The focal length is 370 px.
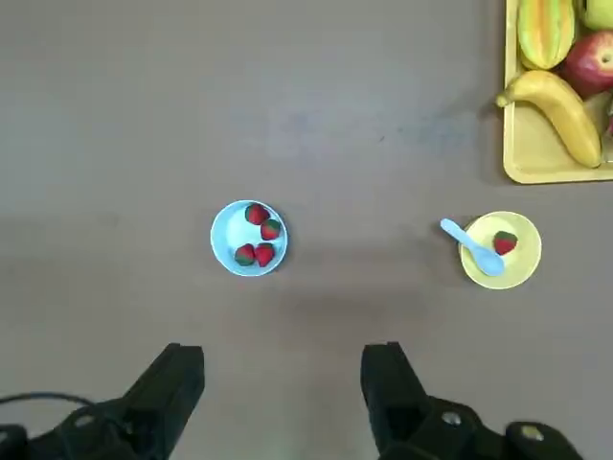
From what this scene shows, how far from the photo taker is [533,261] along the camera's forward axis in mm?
553

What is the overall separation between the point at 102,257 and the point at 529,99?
71.6 cm

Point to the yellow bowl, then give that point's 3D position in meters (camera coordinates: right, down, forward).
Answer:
[522, 272], at (0.323, 0.059, 0.558)

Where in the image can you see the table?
[326,172]

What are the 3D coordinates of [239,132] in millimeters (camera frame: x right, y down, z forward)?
(-111, -162, 591)

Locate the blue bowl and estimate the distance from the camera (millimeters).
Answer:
(224,239), 598 millimeters

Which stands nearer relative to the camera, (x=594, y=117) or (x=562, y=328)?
(x=594, y=117)

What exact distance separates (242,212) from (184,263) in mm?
140

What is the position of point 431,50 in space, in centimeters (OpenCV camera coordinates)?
(18.4, -27.7, 55.6)

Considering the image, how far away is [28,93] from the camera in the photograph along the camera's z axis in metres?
0.601

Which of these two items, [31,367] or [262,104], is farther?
[31,367]

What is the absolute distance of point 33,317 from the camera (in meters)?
0.665

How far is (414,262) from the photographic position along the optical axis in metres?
0.608

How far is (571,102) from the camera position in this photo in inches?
20.17

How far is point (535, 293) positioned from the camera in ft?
1.986

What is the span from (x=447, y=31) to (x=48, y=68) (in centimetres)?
63.1

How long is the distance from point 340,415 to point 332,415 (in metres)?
0.014

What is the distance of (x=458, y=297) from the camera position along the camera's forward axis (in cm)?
61.4

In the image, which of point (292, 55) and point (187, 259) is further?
point (187, 259)

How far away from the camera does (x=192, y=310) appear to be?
2.115ft
